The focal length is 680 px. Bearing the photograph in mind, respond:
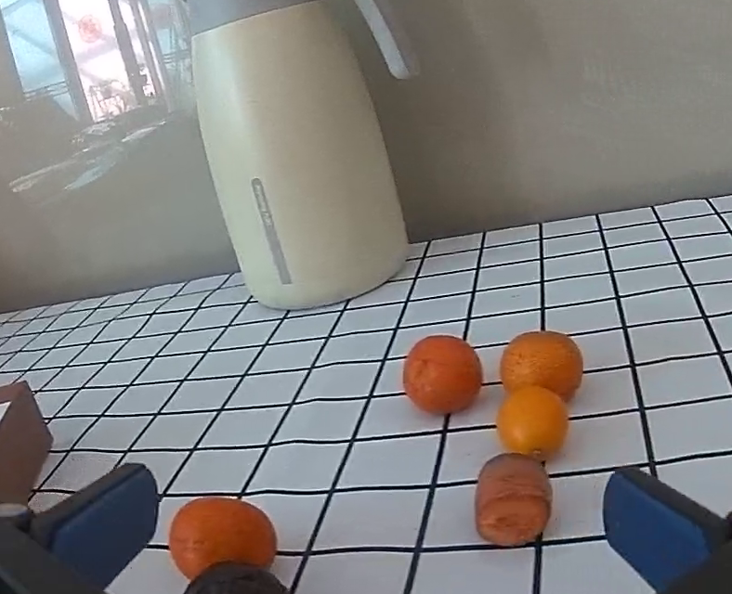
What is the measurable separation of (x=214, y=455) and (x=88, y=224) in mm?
428

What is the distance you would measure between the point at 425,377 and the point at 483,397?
3.7cm

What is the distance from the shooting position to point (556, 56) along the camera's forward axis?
518 mm

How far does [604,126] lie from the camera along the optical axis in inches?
20.93

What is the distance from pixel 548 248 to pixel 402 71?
0.166 metres

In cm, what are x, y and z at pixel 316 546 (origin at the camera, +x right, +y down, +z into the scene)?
(-2.1, 10.2, 27.1)

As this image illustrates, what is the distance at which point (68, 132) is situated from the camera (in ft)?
2.150

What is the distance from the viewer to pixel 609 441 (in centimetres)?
28.3

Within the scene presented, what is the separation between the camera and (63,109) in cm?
64.7

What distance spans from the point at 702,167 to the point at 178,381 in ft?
1.451

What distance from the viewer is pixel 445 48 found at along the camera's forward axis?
538 millimetres

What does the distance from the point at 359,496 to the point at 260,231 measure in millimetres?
242

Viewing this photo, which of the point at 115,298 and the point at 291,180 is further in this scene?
the point at 115,298

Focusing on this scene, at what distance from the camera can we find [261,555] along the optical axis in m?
0.248

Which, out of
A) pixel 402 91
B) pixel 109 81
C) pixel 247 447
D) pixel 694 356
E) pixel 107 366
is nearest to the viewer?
pixel 694 356

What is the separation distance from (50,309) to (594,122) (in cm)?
56.8

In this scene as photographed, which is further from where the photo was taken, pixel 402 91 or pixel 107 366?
pixel 402 91

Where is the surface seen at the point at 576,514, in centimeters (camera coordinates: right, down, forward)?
(8.0, 8.3, 24.8)

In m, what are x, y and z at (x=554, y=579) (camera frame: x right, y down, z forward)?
(0.065, 0.099, 0.221)

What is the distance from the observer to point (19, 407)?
1.228 feet

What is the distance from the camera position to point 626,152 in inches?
21.06

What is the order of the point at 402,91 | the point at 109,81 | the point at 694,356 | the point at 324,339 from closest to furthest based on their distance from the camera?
the point at 694,356 < the point at 324,339 < the point at 402,91 < the point at 109,81

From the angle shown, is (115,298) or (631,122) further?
(115,298)
